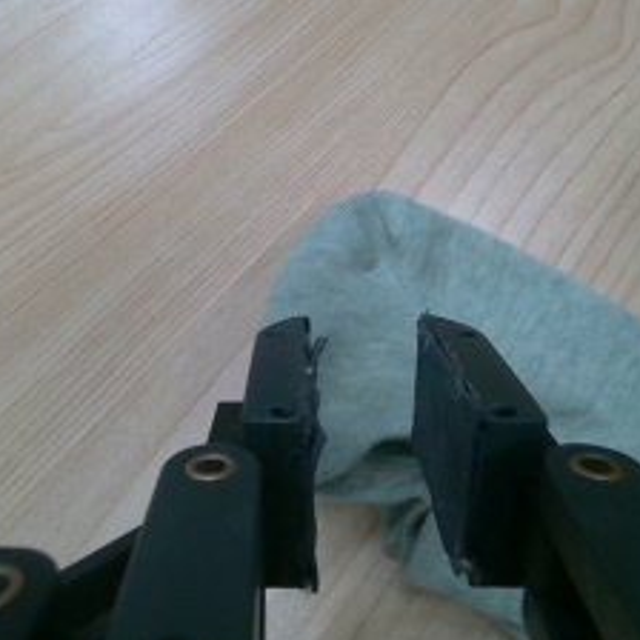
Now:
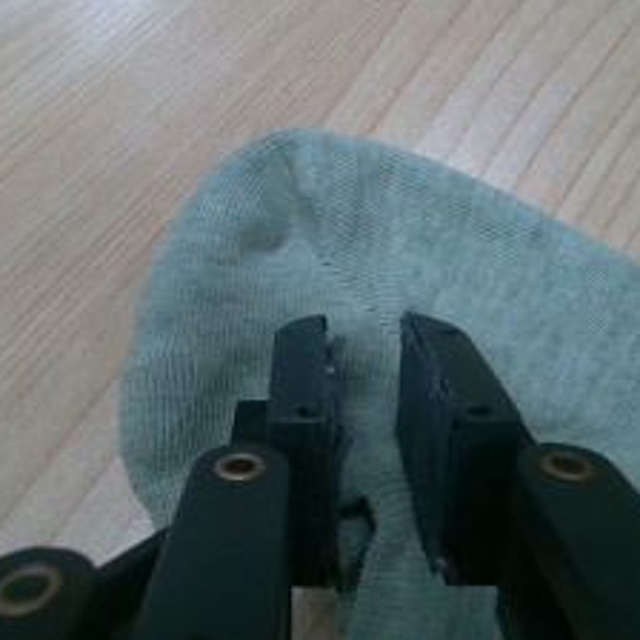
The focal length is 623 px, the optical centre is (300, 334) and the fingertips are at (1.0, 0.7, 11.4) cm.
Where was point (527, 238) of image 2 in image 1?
[549, 285]
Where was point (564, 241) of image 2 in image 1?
[577, 288]
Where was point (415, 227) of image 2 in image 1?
[467, 273]
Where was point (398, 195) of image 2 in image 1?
[456, 249]
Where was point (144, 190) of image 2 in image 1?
[231, 240]
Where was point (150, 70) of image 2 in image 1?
[235, 146]
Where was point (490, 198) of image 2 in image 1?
[522, 257]
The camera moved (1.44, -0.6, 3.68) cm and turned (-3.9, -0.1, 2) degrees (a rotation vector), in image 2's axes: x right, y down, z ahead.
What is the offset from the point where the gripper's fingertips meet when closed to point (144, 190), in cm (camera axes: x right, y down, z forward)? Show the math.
Match in image 1: (231, 240)
Lens distortion: small
Corrected for the turn = (231, 240) rotated by (3.9, 0.1, -2) degrees = (227, 199)
Disparity in x = 227 - 144 = 83 px
Pixels from centre = 227 - 300 = -73 px
Depth = (focal length * move right - pixels from centre * move ahead) / disparity = (623 * 1.44 - (-73) * 3.68) / 83 = (897.12 - (-268.64)) / 83 = 1165.76 / 83 = 14.0 cm
Right of the camera = (x - centre x) * depth / focal length = (144 - 300) * 14.0 / 623 = -3.5 cm
Down from the camera = (y - centre y) * depth / focal length = (190 - 334) * 14.0 / 623 = -3.2 cm
Offset = (right, down, depth) - fingertips = (-3.5, -3.2, 14.0) - (1.0, 0.7, 11.4) = (-4.5, -3.9, 2.6) cm
If I closed now, would that point be between the fingertips? no
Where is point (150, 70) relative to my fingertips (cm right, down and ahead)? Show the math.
Match in image 1: (235, 146)
Lens distortion: small
Corrected for the turn = (235, 146) rotated by (3.9, 0.1, -2) degrees = (227, 101)
Disparity in x = 227 - 150 = 77 px
Pixels from centre = 227 - 300 = -73 px
Depth = (focal length * move right - pixels from centre * move ahead) / disparity = (623 * 1.44 - (-73) * 3.68) / 77 = (897.12 - (-268.64)) / 77 = 1165.76 / 77 = 15.1 cm
Right of the camera = (x - centre x) * depth / focal length = (150 - 300) * 15.1 / 623 = -3.6 cm
Down from the camera = (y - centre y) * depth / focal length = (70 - 334) * 15.1 / 623 = -6.4 cm
Offset = (right, down, depth) - fingertips = (-3.6, -6.4, 15.1) - (1.0, 0.7, 11.4) = (-4.6, -7.1, 3.7) cm
If I closed now, would that point be between the fingertips? no
